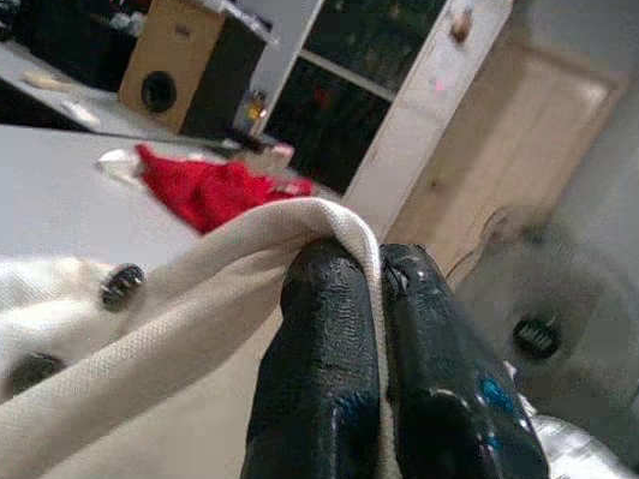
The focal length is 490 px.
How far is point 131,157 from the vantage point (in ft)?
2.649

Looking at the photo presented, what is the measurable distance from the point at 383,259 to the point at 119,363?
0.193ft

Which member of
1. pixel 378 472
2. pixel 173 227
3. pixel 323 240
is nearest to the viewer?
pixel 378 472

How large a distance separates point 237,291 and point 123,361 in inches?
1.05

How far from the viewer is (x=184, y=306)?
10.3 cm

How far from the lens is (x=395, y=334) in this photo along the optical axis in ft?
0.220

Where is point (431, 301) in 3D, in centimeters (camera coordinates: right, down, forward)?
(1.6, 0.9, 7.0)

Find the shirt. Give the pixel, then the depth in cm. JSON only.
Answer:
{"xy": [175, 298], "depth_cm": 10.7}

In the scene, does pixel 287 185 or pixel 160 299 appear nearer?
pixel 160 299

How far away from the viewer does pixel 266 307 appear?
0.104 m

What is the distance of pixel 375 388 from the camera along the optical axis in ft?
0.200

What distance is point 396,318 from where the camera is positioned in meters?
0.069

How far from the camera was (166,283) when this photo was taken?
0.112 meters

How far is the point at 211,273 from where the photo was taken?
109 mm

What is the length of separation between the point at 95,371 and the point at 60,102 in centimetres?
102.1

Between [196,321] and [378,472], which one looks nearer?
[378,472]

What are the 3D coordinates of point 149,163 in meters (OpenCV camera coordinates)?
(-0.275, -0.123, 0.796)

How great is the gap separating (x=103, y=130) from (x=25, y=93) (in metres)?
0.161
